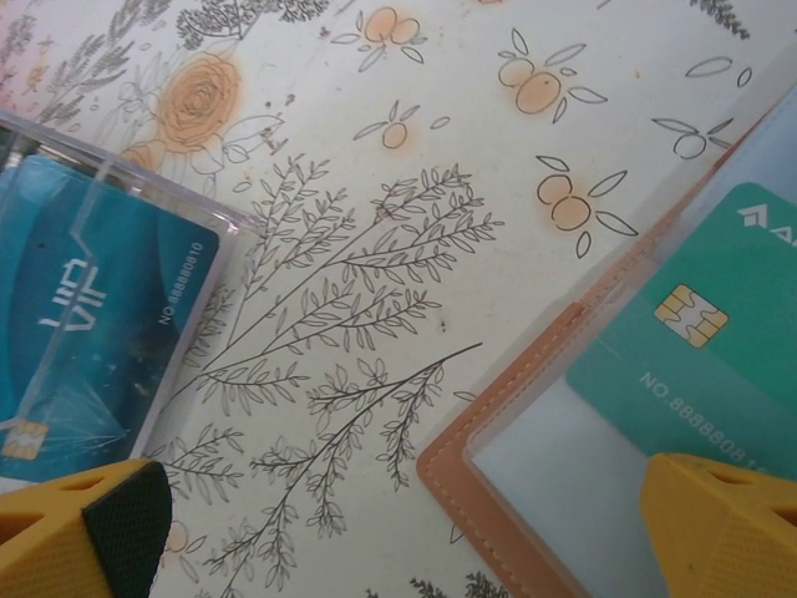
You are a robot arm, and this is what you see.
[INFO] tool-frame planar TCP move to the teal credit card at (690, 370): Right by 5.9 cm, up by 1.5 cm
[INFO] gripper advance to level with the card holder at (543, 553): 0.7 cm
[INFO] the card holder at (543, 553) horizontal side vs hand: Right
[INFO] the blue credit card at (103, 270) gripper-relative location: Left by 8.7 cm, up by 1.8 cm, forward by 6.1 cm
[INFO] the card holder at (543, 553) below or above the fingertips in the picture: Below
